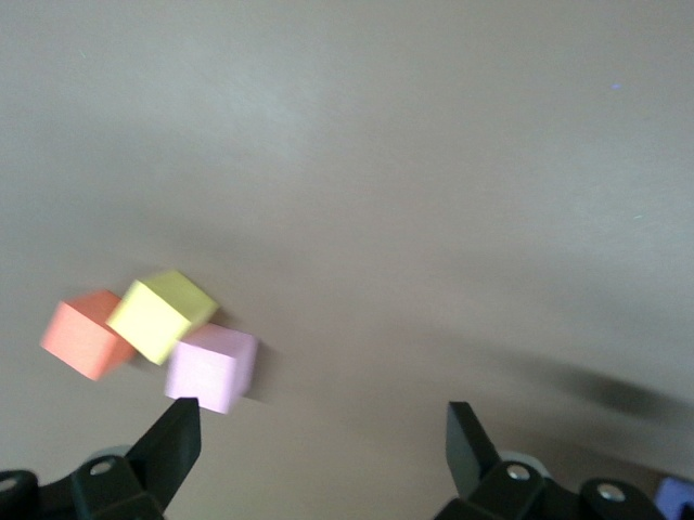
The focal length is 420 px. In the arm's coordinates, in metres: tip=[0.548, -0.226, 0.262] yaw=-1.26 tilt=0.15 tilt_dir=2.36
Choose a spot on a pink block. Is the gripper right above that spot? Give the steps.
Pink block: pixel (213, 367)
Where the gripper would land: (375, 284)
Error right in the picture: about -0.154 m
Error up in the picture: about -0.073 m
Picture right, in the arm's axes = (cos(yaw), sin(yaw)) = (cos(-1.26), sin(-1.26)) = (0.306, -0.952)
Picture up, in the arm's axes = (-sin(yaw), cos(yaw)) = (0.952, 0.306)
Move = error right * picture right + error up * picture up = -0.154 * (0.306, -0.952) + (-0.073) * (0.952, 0.306) = (-0.117, 0.124) m
Goal = tip + move = (0.548, -0.226) + (-0.117, 0.124) = (0.431, -0.102) m
Length of the move = sqrt((-0.117)^2 + 0.124^2) = 0.170 m
Lined up (within 0.02 m)? 0.170 >= 0.02, so no
